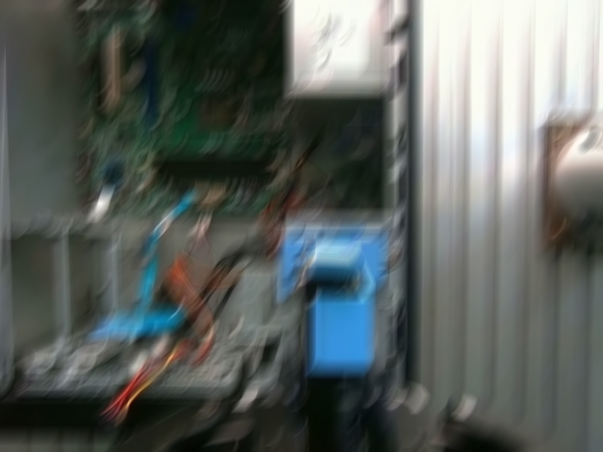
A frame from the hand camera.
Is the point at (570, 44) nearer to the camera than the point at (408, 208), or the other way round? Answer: the point at (408, 208)
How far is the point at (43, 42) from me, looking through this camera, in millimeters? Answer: 377mm
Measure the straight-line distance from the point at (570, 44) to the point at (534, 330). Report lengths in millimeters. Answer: 361mm
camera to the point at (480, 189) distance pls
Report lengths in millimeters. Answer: 462mm
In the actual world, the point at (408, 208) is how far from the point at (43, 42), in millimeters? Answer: 398mm
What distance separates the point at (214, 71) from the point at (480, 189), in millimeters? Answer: 353mm
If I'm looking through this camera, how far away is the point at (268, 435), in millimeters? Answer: 90mm
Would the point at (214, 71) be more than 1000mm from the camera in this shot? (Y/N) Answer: N
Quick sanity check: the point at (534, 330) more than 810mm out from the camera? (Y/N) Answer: N
